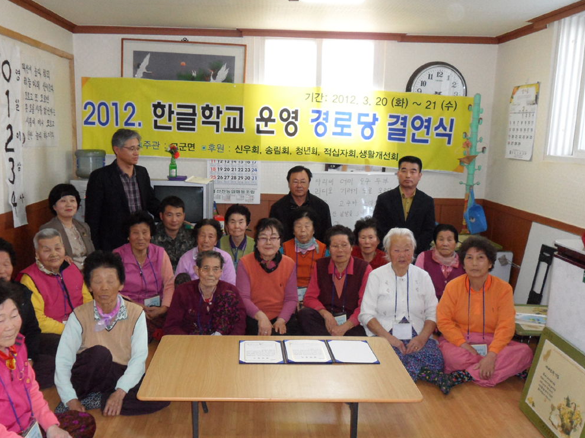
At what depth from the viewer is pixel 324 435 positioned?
2754mm

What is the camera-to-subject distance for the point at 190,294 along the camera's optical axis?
10.6 feet

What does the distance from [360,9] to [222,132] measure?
2.00 metres

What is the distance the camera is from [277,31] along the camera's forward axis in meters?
5.67

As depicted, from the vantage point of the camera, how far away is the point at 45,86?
16.1ft

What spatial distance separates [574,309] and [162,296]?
2826mm

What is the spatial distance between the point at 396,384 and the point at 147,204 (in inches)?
121

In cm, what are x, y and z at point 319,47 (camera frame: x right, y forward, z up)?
(30, 577, 194)

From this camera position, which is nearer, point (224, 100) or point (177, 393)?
point (177, 393)

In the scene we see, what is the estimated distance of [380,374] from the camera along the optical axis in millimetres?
2487

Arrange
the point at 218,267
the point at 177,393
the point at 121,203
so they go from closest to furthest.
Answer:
the point at 177,393, the point at 218,267, the point at 121,203

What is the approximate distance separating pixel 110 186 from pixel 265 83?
232 centimetres

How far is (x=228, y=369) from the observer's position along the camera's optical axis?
2481 mm

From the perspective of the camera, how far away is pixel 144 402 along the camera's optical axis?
2.89m

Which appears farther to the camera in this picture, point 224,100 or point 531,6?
point 224,100

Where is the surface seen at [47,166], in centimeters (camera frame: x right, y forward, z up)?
(-247, 498, 53)

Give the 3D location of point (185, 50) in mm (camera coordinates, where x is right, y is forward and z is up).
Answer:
(-1204, 5657, 1888)

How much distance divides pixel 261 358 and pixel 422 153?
13.2 ft

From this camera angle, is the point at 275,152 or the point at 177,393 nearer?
the point at 177,393

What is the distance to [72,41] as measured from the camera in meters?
5.62

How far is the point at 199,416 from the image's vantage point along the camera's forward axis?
2.91 meters

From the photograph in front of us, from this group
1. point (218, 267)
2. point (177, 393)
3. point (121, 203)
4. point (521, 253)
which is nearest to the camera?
point (177, 393)

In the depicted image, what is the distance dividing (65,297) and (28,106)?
6.88 feet
